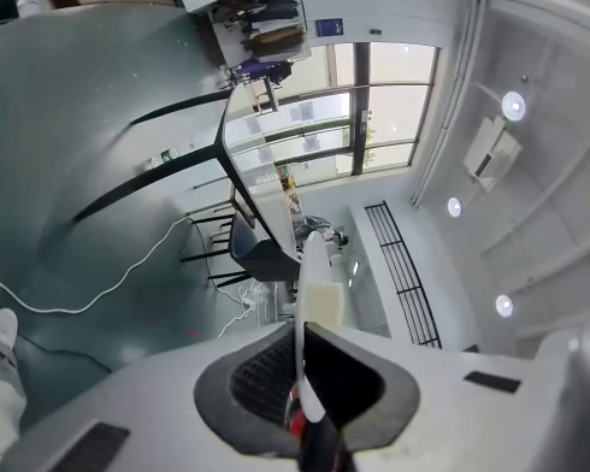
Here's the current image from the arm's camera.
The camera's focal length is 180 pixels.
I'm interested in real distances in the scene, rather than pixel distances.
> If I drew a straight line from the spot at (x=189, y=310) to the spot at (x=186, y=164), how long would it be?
1005 millimeters
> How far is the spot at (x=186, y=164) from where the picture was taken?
490 millimeters
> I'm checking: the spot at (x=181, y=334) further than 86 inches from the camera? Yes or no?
no
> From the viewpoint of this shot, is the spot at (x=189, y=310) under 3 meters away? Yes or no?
yes
